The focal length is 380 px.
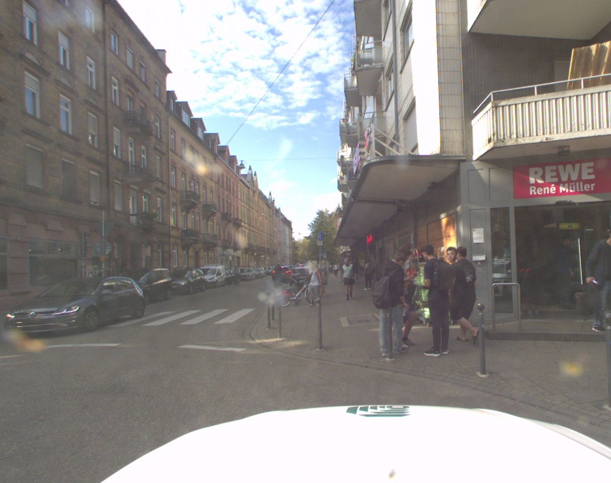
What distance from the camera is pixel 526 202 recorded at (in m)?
7.18

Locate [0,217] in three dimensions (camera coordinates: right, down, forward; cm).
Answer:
(-1232, -92, 1861)

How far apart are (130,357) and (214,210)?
39138 mm

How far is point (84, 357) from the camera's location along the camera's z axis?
7.59 meters

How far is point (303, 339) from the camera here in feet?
26.3

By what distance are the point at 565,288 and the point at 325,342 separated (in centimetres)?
583

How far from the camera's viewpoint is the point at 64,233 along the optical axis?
2268cm

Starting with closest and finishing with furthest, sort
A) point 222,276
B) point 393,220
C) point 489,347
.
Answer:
1. point 489,347
2. point 393,220
3. point 222,276

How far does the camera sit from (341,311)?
39.7 ft

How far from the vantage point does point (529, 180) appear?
721cm

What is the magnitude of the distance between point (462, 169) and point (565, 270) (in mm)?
3467

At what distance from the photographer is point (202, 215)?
45527 millimetres

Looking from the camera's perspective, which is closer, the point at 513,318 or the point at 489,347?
the point at 489,347

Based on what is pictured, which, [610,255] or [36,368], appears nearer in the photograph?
[610,255]

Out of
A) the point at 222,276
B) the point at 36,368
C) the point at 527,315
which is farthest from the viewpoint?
the point at 222,276

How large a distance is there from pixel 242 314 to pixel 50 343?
17.4 feet

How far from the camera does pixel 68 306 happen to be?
10.9m

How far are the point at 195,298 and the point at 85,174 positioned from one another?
367 inches

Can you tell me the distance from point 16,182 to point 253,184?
5828cm

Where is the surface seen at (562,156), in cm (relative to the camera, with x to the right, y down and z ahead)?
(508, -167, 689)

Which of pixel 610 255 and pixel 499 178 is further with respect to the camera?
pixel 499 178

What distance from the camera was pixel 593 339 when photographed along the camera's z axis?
5622mm

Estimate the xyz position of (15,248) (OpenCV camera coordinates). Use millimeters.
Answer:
(-12134, 348, 19075)
